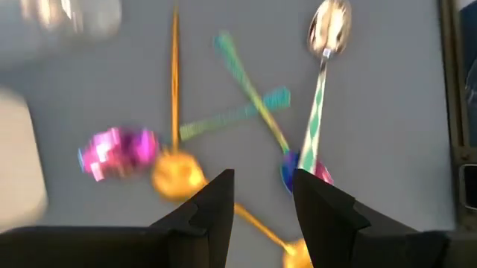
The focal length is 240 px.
What offset, measured in the gripper's frame, separates the fingertips from the silver spoon at [327, 30]? Report lengths in cm.
In gripper coordinates, the offset from the fingertips to the silver spoon at [327, 30] is 7.8cm right, 7.4cm up and 17.1cm forward.
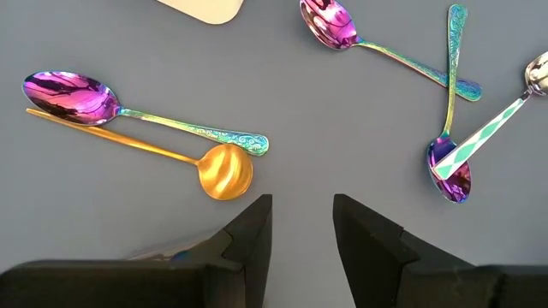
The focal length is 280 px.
What offset, measured in the gripper's frame, separates the fingertips from the loose spoons at [79, 98]? Report lengths in cm.
In gripper coordinates, the offset from the fingertips to the loose spoons at [79, 98] is 16.9cm left, 2.4cm up and 12.6cm forward.
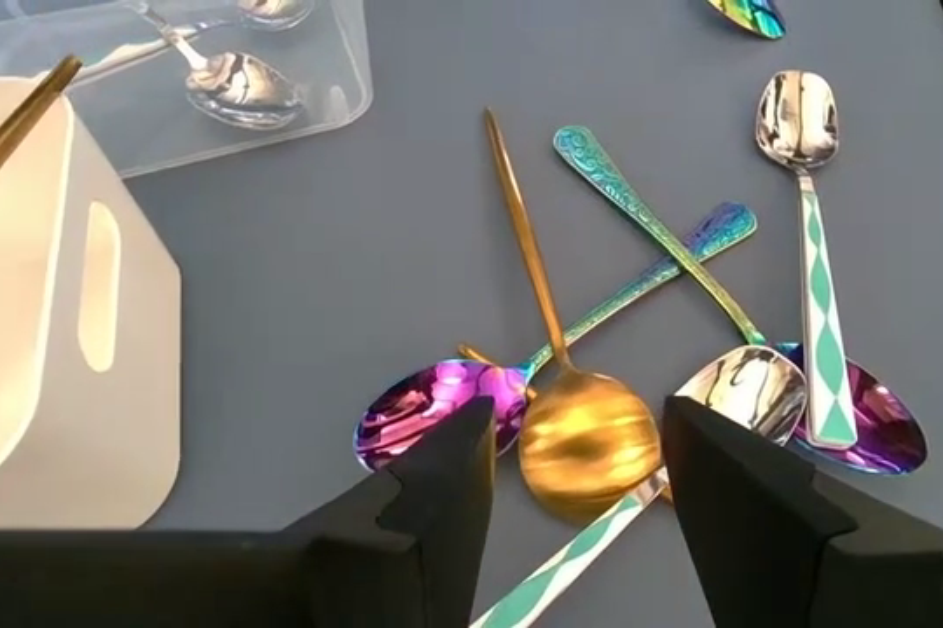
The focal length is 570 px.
What offset, measured in the gripper's frame, separates the fingertips from the gold spoon at [585, 443]? Report lengths in cm.
In gripper coordinates, the offset from the fingertips to the gold spoon at [585, 443] is 1.1cm right, 5.3cm down and 7.4cm forward.
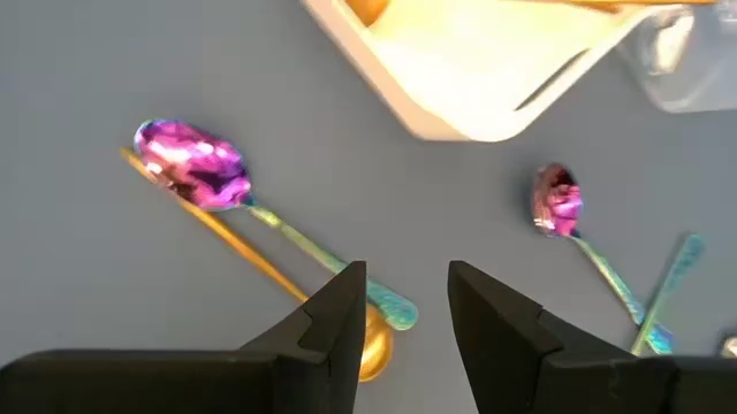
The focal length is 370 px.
What offset, measured in the gripper's frame, separates the fingertips from the iridescent spoon at [194, 167]? Report lengths in cm.
In gripper coordinates, the offset from the fingertips to the iridescent spoon at [194, 167] is 10.5cm left, 1.0cm up and 9.7cm forward.
